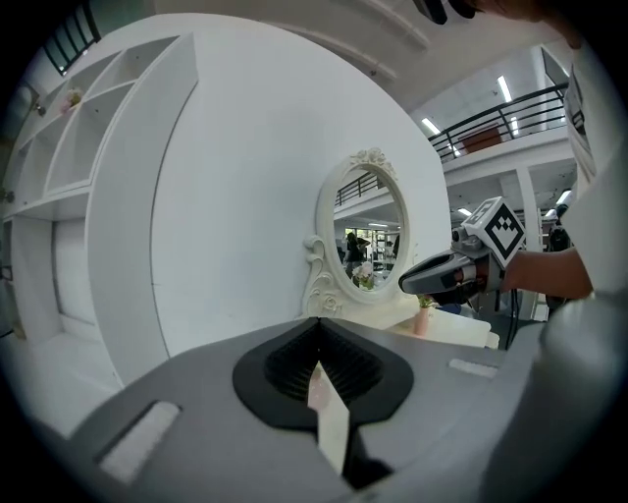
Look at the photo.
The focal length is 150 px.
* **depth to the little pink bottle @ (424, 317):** 526 mm
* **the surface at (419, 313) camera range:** 540 mm
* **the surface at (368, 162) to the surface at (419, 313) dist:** 701 mm
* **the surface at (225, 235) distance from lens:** 423 mm
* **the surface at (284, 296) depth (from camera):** 496 mm
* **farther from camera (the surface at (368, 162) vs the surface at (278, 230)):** the surface at (368, 162)
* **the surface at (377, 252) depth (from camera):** 683 mm
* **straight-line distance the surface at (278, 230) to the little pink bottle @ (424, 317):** 700 mm
